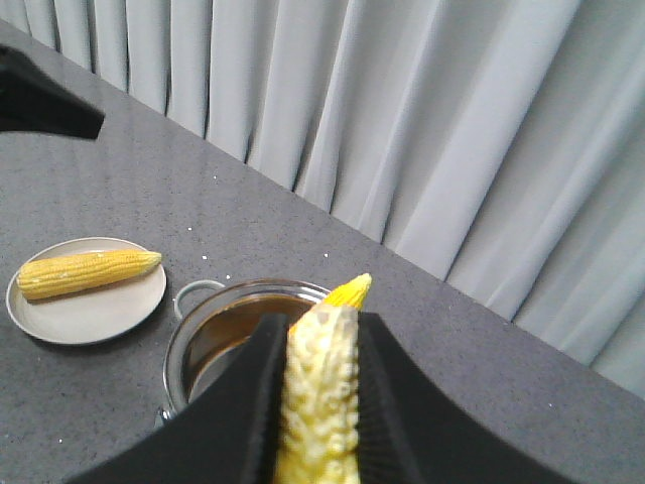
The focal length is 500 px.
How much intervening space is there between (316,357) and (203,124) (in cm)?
102.4

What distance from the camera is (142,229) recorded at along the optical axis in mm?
817

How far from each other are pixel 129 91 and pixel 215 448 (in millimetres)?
1246

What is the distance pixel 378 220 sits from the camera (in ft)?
2.88

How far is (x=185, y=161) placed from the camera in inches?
38.94

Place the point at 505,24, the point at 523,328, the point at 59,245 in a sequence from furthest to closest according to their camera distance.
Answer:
the point at 523,328
the point at 59,245
the point at 505,24

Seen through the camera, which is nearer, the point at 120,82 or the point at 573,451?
the point at 573,451

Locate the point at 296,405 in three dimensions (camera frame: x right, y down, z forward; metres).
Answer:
(-0.005, 0.028, 0.078)

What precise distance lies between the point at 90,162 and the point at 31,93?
2.123ft

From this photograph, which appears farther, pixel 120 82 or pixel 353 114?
pixel 120 82

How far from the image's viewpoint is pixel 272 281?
60.6 centimetres

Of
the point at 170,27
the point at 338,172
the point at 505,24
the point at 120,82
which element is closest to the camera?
the point at 505,24

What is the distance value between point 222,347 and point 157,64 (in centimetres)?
72.0

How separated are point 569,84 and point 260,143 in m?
0.55

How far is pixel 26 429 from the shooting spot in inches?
21.39

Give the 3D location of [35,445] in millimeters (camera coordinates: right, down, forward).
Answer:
(-310, 232, 532)

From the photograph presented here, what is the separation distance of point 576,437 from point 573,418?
2.7 cm

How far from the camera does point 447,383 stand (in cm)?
69.5

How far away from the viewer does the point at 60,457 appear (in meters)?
0.53

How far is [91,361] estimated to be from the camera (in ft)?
2.03

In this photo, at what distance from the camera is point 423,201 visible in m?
0.81

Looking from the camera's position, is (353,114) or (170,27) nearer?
(353,114)

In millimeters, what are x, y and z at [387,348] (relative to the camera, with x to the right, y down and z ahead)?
(11, 23, 94)
